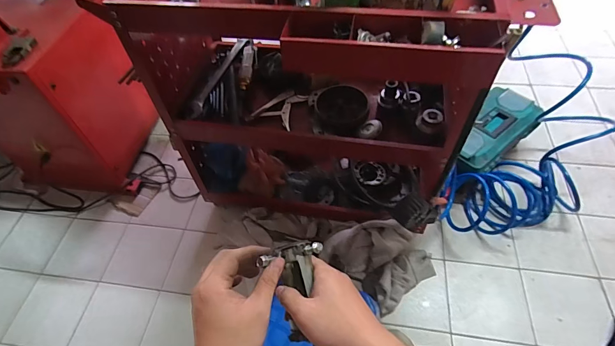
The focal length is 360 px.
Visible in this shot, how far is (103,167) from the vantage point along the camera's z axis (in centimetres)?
123.0

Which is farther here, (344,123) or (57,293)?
(57,293)

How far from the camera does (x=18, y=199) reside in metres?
1.297

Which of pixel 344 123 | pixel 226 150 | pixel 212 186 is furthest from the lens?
pixel 212 186

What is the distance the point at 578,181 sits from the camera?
126.3 centimetres

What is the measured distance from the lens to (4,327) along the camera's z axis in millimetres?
998

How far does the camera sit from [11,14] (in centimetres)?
118.4

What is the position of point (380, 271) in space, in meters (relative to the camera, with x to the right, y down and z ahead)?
(0.204, 0.279, 1.016)

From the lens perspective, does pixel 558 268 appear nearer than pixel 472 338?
No

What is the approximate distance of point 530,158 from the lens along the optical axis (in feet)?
4.167

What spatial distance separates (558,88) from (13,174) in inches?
87.08

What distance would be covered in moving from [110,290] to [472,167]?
114.0 centimetres

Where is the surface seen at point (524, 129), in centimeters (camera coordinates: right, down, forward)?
(68.8, -13.9, 117.0)

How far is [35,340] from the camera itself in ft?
3.182

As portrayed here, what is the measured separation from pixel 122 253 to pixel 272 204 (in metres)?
0.523

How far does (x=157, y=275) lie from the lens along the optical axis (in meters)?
1.085

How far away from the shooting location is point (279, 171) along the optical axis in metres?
1.122

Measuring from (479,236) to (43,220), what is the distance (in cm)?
146.9

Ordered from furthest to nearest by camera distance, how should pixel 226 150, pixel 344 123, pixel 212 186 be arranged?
pixel 212 186 → pixel 226 150 → pixel 344 123

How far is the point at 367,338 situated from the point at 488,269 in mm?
841

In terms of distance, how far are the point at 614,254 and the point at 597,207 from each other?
185 mm

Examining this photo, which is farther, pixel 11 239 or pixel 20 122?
pixel 11 239

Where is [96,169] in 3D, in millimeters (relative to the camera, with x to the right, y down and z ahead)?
(-748, -11, 1226)
